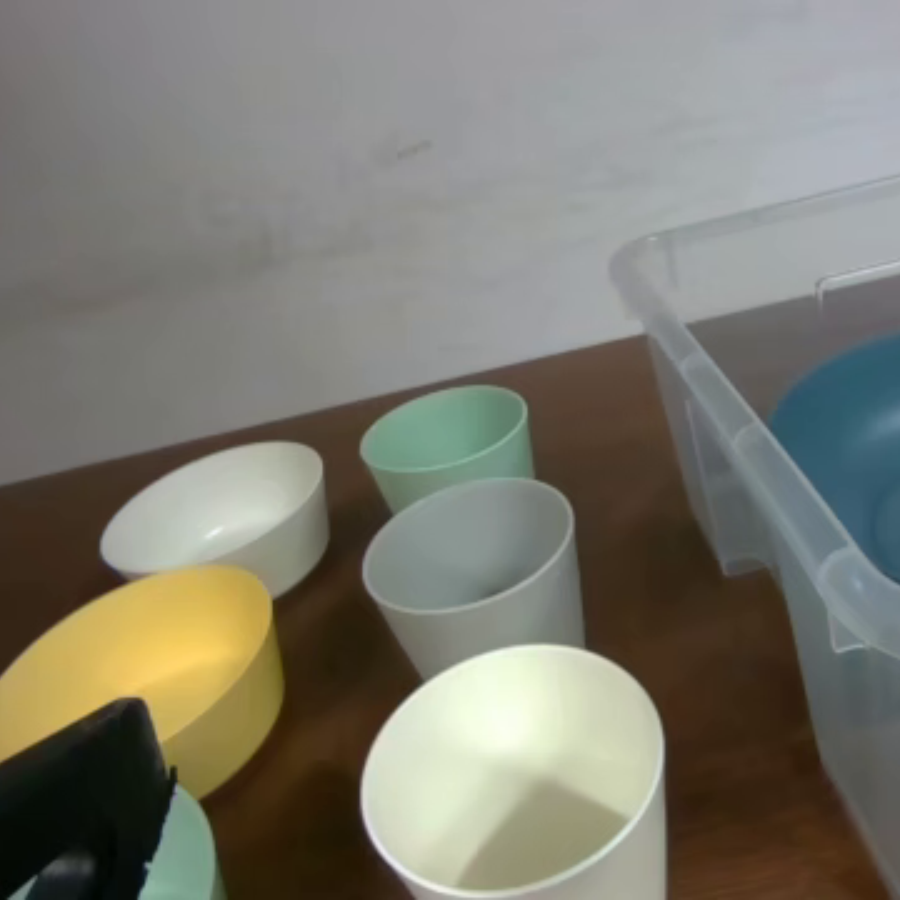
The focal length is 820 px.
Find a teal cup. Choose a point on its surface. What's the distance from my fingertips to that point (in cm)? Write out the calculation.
Where the fingertips would meet: at (552, 739), depth: about 9.5 cm
Teal cup: at (448, 438), depth: about 39.9 cm
Forward = object depth - fingertip depth = 39.9 - 9.5 = 30.4 cm
Right of the fingertips: about -5.4 cm
Down from the fingertips: about -4.0 cm
Straight-line distance = sqrt(forward^2 + right^2 + down^2) = sqrt(30.4^2 + (-5.4)^2 + (-4.0)^2) = 31.1 cm
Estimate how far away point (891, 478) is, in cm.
37.0
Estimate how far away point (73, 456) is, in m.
0.63
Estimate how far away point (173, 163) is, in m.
0.54
